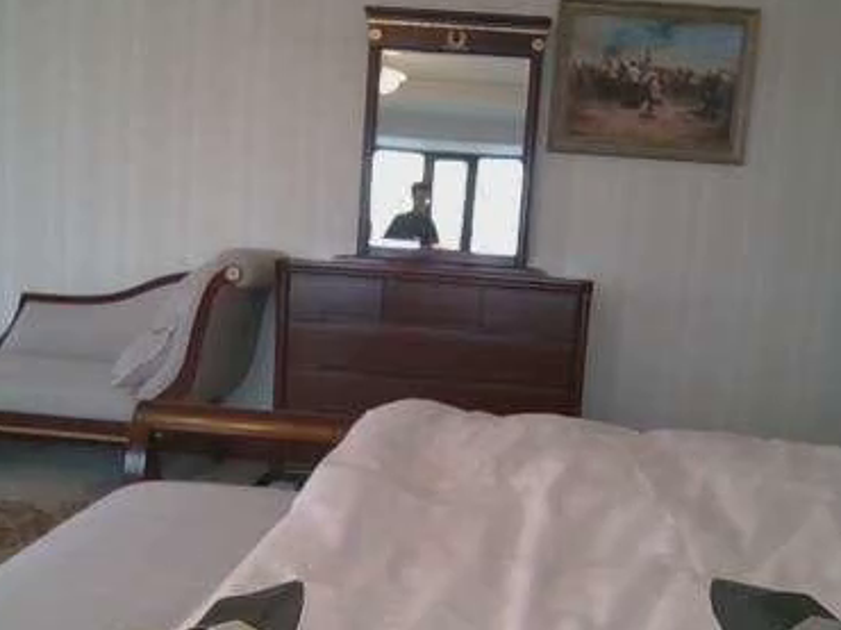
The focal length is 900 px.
The true width of the painting is 0.8 meters.
The camera sees the painting at a depth of 3.6 meters.
The estimated depth of the dresser from the camera is 3.3 meters.
